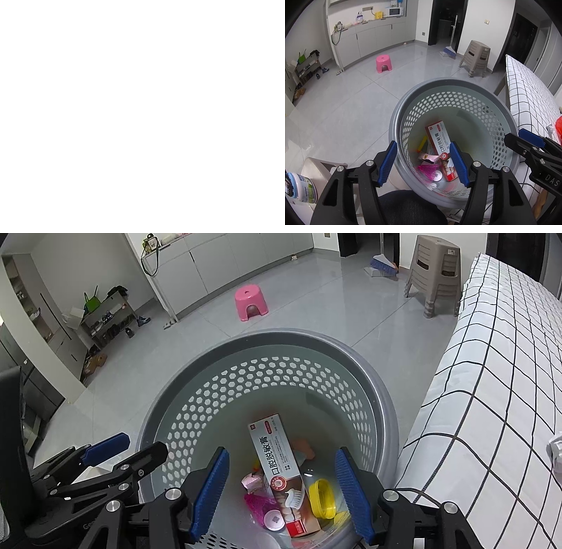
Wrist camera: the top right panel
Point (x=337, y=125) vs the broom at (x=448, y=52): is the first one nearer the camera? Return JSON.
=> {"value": true}
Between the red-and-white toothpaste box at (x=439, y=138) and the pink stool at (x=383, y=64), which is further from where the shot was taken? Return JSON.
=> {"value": "pink stool"}
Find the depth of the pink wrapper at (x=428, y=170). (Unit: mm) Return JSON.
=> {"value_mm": 323}
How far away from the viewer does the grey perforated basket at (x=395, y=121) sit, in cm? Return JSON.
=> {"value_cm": 16.1}
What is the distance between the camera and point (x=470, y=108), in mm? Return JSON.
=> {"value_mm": 286}
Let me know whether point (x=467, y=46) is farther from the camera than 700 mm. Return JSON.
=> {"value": true}
